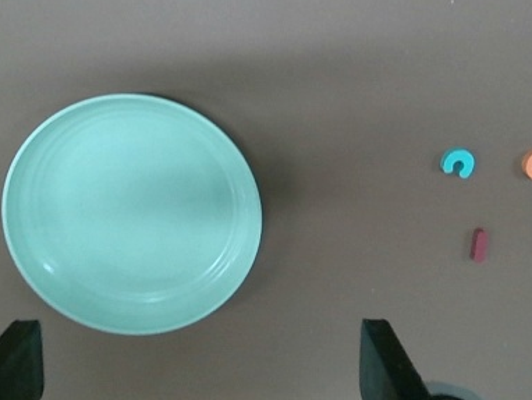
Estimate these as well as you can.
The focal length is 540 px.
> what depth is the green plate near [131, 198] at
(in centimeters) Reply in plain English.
About 42.9 cm from the camera.
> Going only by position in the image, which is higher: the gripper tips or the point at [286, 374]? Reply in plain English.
The gripper tips are higher in the image.
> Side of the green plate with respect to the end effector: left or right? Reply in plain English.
I'm going with left.
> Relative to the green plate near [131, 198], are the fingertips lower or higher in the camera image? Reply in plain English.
In the camera image, the fingertips appear lower than the green plate near [131, 198].
